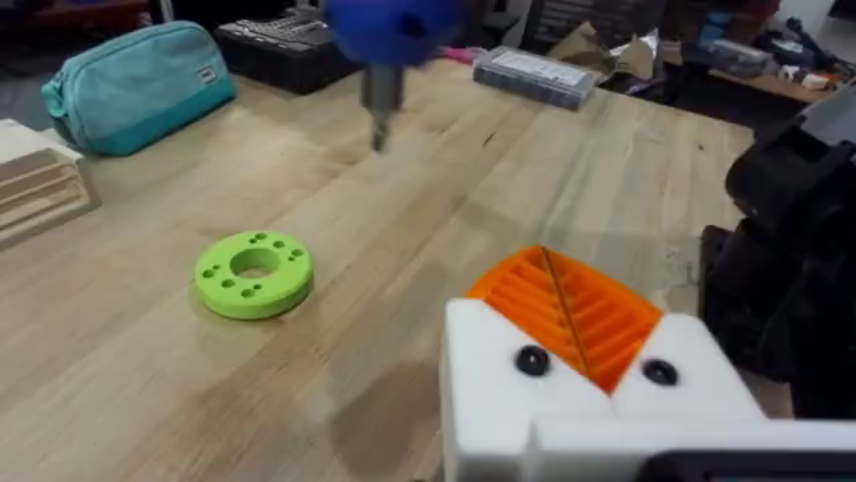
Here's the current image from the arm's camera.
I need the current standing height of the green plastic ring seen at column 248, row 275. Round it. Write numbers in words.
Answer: Two centimetres
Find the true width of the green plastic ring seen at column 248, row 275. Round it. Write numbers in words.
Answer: Nine centimetres
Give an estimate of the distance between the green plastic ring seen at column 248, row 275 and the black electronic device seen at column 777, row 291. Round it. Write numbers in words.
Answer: Forty-two centimetres
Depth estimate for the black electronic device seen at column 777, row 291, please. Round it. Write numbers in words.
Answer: Thirty-eight centimetres
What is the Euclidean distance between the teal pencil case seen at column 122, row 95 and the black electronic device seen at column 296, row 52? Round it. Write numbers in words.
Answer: Twenty-four centimetres
